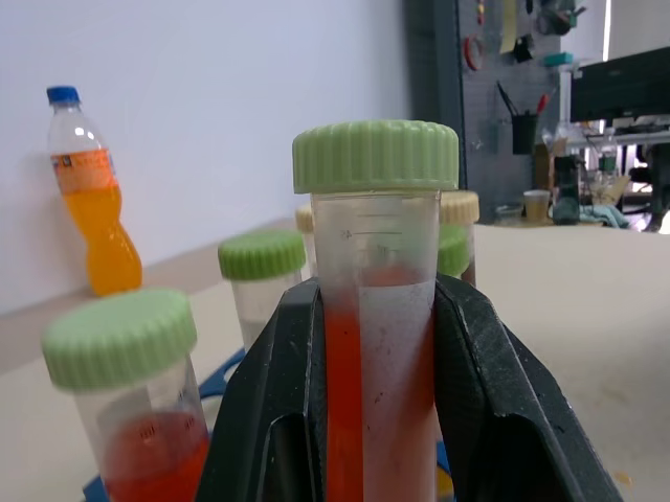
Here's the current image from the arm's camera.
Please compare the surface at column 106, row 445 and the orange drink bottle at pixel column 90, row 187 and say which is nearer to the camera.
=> surface at column 106, row 445
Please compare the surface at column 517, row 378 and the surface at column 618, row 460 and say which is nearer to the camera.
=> surface at column 517, row 378
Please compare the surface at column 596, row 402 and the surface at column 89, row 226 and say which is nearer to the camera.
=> surface at column 596, row 402
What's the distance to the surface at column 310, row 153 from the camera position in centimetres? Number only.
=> 7.7
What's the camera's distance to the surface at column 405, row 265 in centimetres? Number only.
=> 7.7
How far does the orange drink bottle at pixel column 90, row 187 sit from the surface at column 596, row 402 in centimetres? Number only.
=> 51.2
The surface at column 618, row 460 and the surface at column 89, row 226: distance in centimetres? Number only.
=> 52.5
